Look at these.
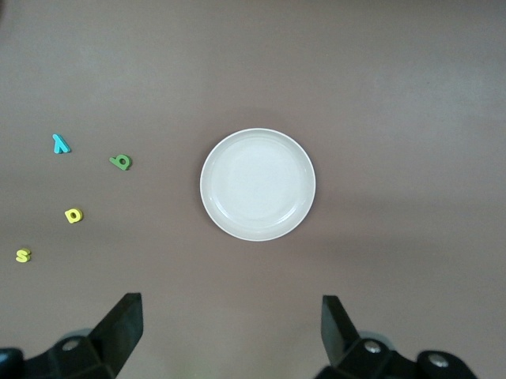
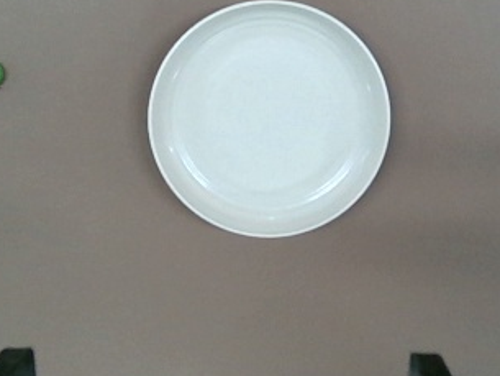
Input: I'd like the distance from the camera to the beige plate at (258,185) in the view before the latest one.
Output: ~21.4 inches.
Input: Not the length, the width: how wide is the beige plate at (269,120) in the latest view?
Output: ~7.8 inches.
